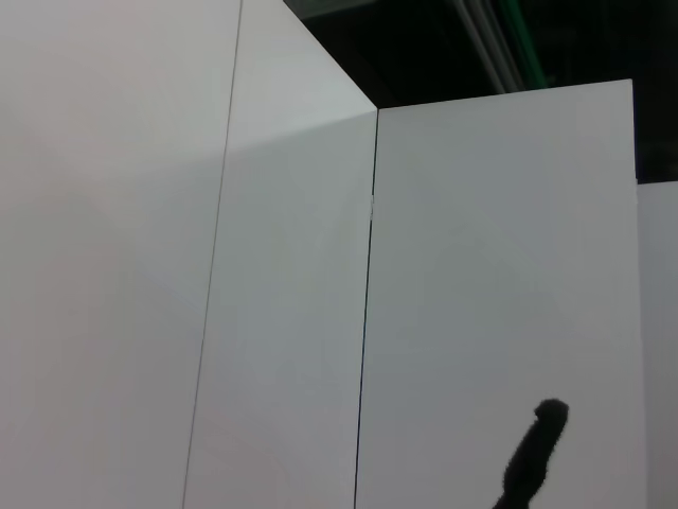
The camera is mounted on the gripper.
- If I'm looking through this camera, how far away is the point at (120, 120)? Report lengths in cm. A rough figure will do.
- ~57cm.
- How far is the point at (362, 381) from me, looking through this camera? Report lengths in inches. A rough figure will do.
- ~40in.
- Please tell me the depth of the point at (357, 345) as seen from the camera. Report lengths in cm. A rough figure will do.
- ~101cm.
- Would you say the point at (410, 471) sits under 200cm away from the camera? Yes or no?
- Yes.
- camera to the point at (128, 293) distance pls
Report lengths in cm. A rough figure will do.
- ~57cm.
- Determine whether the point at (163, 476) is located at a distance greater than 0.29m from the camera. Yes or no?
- Yes.
